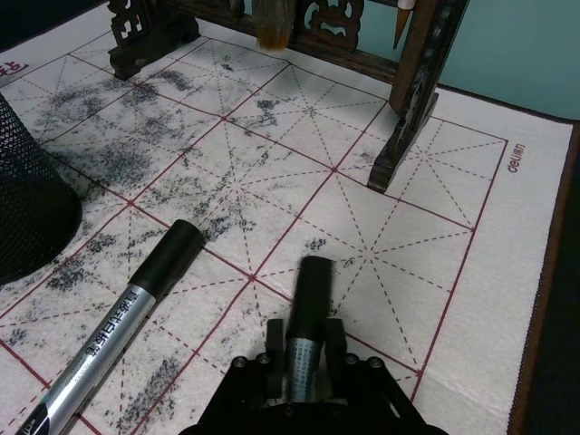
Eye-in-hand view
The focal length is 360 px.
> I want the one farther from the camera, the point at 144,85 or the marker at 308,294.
point at 144,85
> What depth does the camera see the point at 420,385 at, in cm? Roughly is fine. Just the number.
17
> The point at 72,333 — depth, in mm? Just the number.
185
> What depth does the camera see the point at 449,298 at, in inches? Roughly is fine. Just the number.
8
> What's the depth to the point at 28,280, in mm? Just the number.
202
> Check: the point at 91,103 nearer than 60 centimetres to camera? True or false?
true
